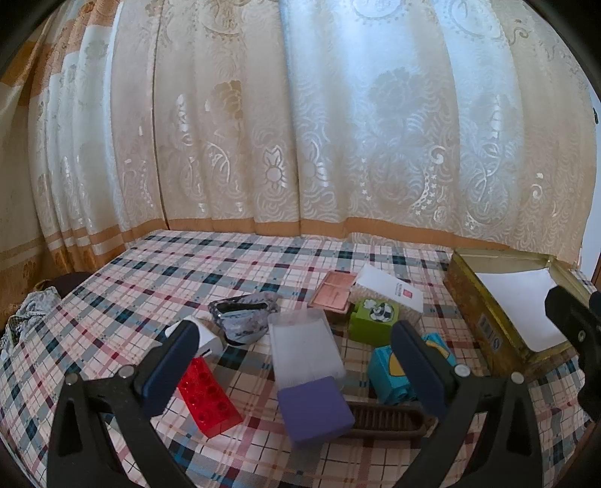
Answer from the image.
Quick one: depth of pixel x=126, y=194 in cm? Just the number.
Answer:
41.9
pixel x=246, y=157 further than 60cm from cam
Answer:
no
How far from pixel x=372, y=347 is pixel x=246, y=157 in cm? Just the number.
Answer:
34.1
What distance separates pixel x=175, y=138 from pixel x=114, y=283 in cm? Just the number.
Answer:
29.0
Estimate the extra distance from the camera to pixel x=175, y=138 compared with pixel x=387, y=413. I need it in cm. Just the number.
Answer:
23.8
Need the closer of pixel x=332, y=210 and pixel x=372, y=347 to the camera.
Answer:
pixel x=372, y=347
Checking: how far is pixel x=114, y=283 from my camera right now in cm? Just the number.
Answer:
28.8
Could you work out the distance between pixel x=332, y=210 and pixel x=387, y=413 in cm? Just the number.
Answer:
30.6
